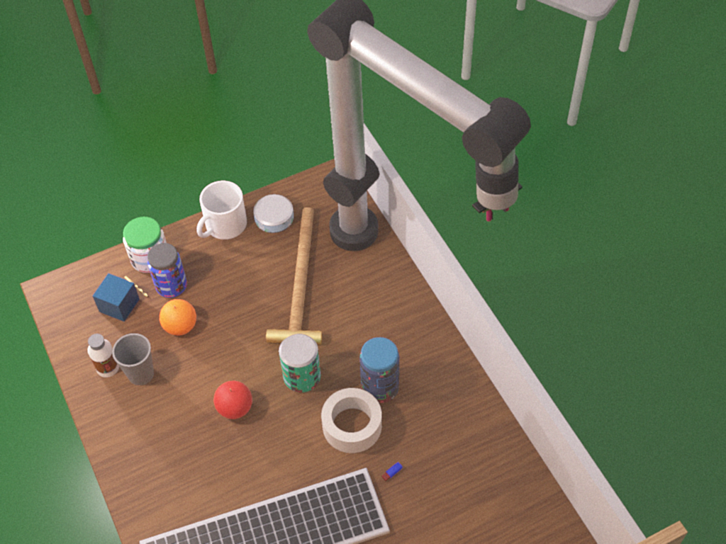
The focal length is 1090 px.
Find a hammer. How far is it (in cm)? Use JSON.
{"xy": [298, 286], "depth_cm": 225.4}
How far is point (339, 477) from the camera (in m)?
2.026
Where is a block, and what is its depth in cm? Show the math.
Position in the image: (115, 297)
Edge pixels: (99, 286), (132, 308)
Span in pixels = √((132 - 99)² + (308 - 286)²) = 40 px
Physical span ≈ 8.0 cm
Depth = focal length · physical span / span in pixels = 1090 · 8.0 / 40 = 218.0 cm
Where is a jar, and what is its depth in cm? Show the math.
Position in the image: (380, 369)
Edge pixels: (360, 370), (398, 370)
Span in pixels = 398 - 360 = 38 px
Physical span ≈ 7.2 cm
Depth = focal length · physical span / span in pixels = 1090 · 7.2 / 38 = 206.5 cm
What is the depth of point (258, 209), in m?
2.358
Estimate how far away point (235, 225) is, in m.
2.331
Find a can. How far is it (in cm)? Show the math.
Position in the image: (274, 213)
Edge pixels: (254, 213), (293, 213)
Span in pixels = 293 - 254 = 39 px
Physical span ≈ 8.5 cm
Depth = focal length · physical span / span in pixels = 1090 · 8.5 / 39 = 237.6 cm
